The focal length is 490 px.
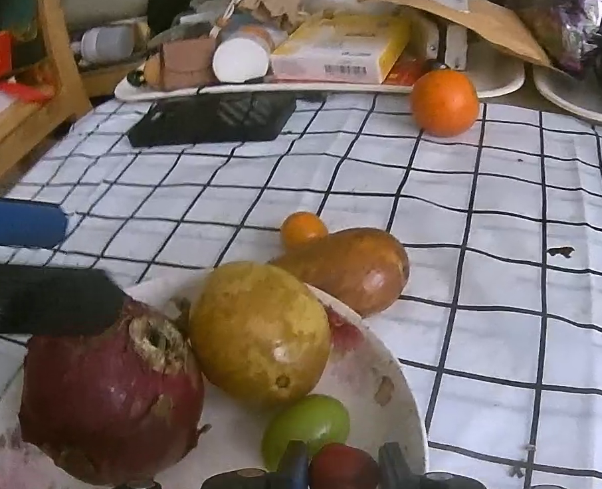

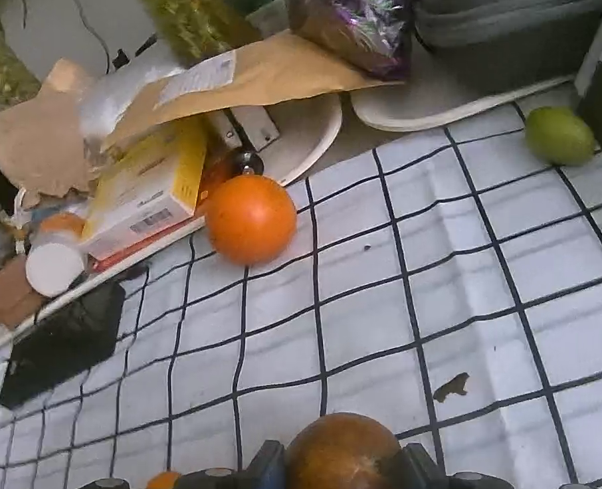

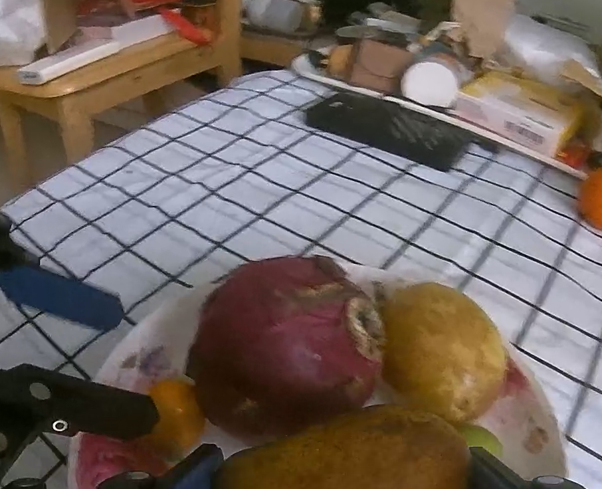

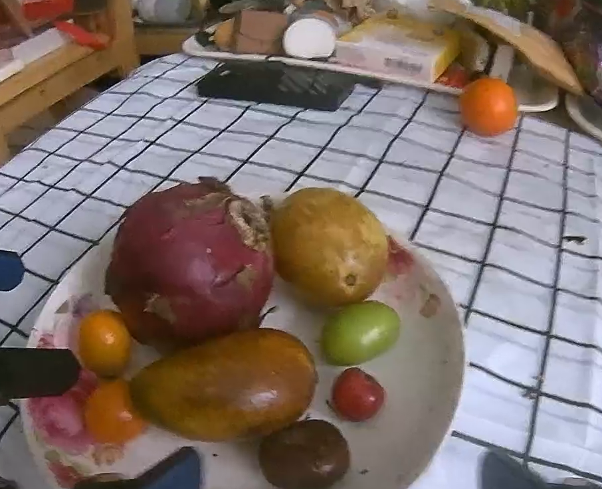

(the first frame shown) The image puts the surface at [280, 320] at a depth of 184 millimetres.
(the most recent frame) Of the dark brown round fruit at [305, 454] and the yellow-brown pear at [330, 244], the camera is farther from the yellow-brown pear.
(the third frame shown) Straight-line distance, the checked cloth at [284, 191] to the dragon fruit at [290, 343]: 216 millimetres.
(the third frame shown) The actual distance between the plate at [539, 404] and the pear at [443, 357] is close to 55 millimetres.
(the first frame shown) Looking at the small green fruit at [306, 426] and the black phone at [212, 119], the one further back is the black phone.
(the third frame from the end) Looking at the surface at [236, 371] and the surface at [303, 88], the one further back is the surface at [303, 88].
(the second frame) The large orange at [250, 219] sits 268 millimetres from the camera.
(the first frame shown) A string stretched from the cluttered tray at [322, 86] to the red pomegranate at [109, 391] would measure 335 millimetres.
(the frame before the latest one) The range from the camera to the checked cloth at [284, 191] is 366 millimetres.
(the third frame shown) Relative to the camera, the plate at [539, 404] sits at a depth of 189 millimetres.
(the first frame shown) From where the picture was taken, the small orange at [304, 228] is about 270 millimetres away.
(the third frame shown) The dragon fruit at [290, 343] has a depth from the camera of 163 millimetres.
